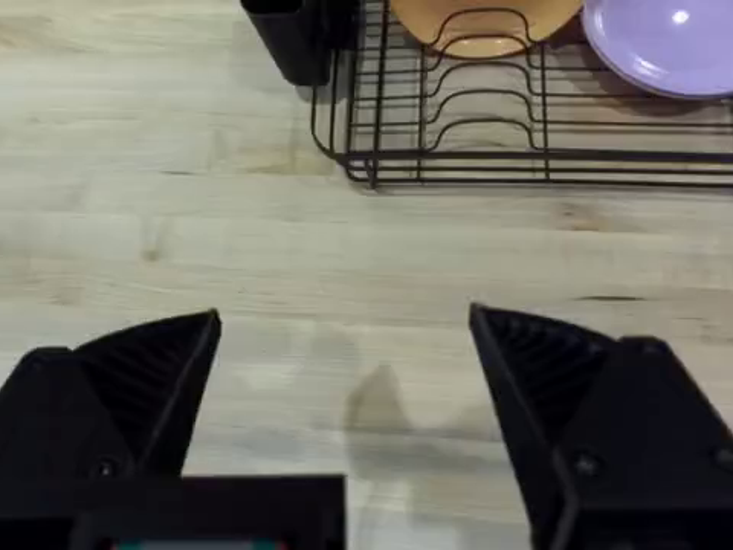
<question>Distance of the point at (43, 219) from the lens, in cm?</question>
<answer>approx. 53.5 cm</answer>
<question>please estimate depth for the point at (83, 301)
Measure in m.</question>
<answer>approx. 0.511 m</answer>
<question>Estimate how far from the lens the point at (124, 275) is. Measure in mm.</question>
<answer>approx. 514 mm</answer>
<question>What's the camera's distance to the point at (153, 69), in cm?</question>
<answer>approx. 56.7 cm</answer>
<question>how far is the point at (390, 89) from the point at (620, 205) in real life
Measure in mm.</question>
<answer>approx. 234 mm</answer>
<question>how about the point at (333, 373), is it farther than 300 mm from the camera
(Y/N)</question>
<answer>Y</answer>
